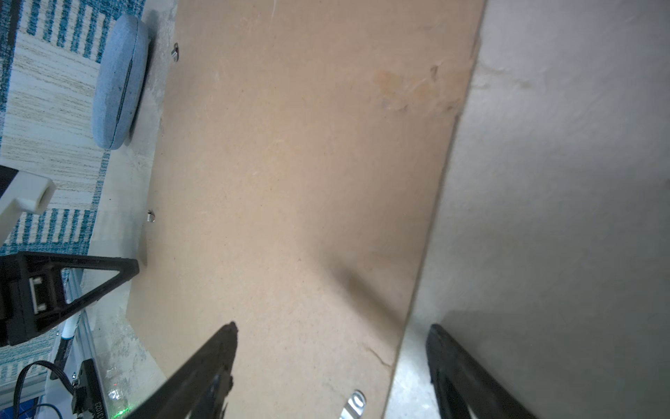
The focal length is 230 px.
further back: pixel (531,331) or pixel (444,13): Pixel (444,13)
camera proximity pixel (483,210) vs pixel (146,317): Pixel (483,210)
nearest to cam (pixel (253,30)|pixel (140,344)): Pixel (253,30)
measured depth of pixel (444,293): 9.8 centimetres
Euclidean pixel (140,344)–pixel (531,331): 35.5 centimetres
